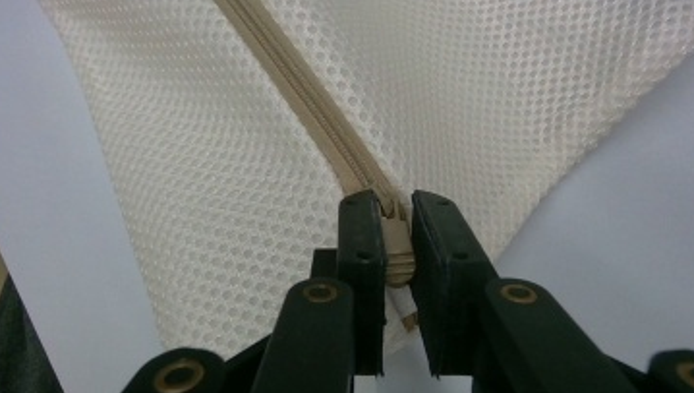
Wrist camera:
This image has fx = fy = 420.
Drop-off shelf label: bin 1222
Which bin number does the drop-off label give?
The label gives bin 1222.

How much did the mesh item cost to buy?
Can't tell from the photo.

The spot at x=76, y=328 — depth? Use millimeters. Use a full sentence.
Relative to the camera, the spot at x=76, y=328 sits at a depth of 161 mm.

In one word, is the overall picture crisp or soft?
Soft

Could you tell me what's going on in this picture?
A black gripper is closing around the end of a tan zipper on a white mesh fabric item that lies on a pale surface.

